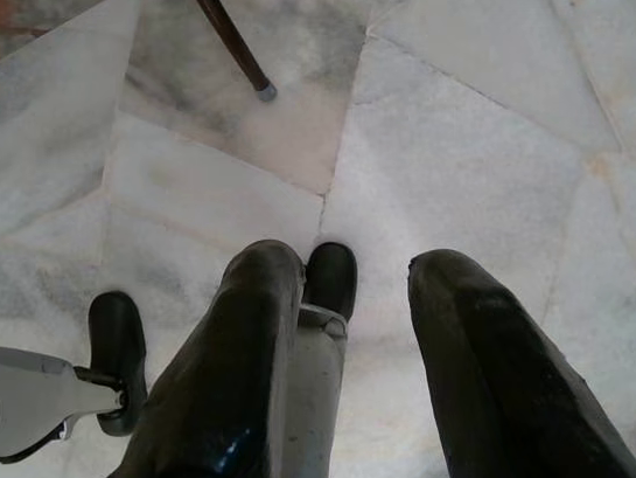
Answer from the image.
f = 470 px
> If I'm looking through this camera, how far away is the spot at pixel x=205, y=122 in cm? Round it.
65
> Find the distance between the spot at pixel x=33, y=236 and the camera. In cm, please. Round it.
67
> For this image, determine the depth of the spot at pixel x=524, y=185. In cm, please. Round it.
63
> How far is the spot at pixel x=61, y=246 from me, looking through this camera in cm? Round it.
67
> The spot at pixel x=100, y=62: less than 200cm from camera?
Yep
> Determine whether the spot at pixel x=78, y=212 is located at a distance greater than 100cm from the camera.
Nope
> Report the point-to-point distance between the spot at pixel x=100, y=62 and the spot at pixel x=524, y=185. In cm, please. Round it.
60
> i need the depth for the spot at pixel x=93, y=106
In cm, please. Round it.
66
